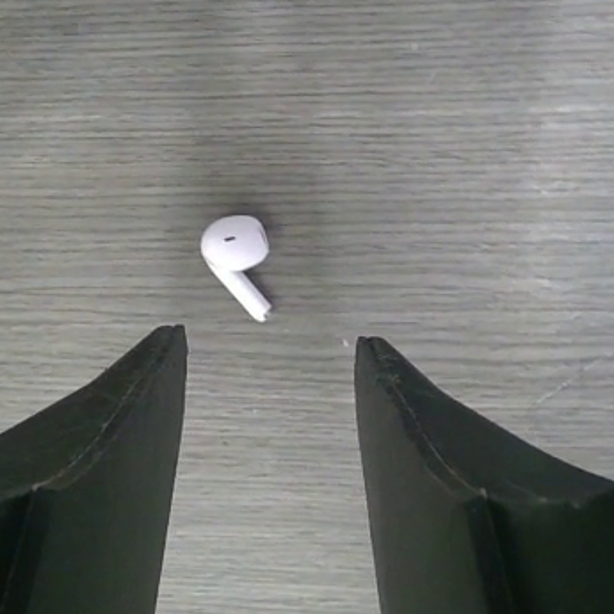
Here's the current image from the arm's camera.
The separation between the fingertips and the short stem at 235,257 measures 1.7 in.
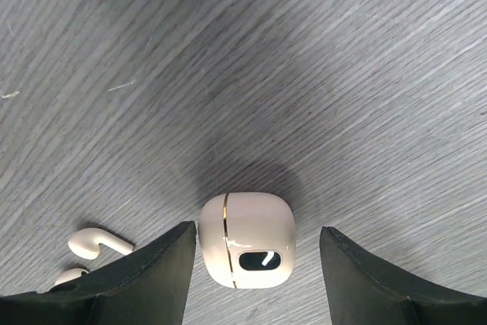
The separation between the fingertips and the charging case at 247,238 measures 0.6 in.
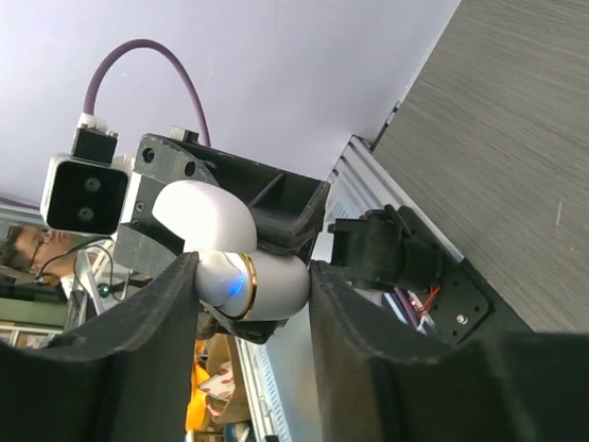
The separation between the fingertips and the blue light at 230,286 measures 1.2 in.
